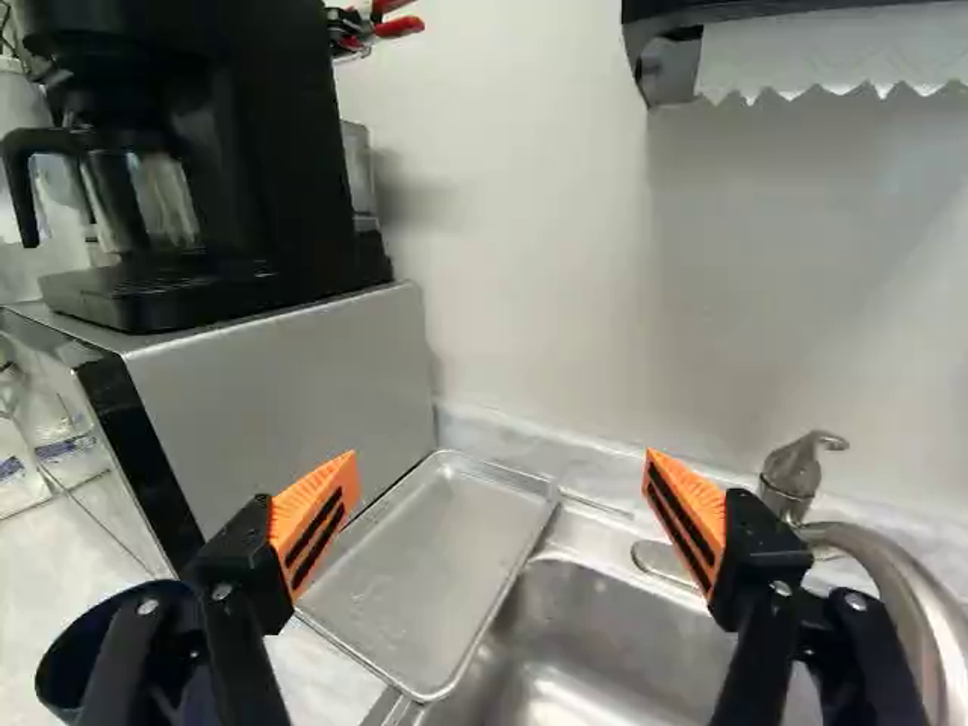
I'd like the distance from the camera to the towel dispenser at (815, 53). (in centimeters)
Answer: Roughly 20.0 cm
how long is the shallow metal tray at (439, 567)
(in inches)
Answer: Roughly 12.7 in
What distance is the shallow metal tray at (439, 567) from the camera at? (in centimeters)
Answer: Roughly 46.9 cm
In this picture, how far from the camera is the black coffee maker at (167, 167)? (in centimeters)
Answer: Roughly 38.3 cm
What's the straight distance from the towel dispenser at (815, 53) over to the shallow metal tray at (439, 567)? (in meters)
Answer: Roughly 0.573 m
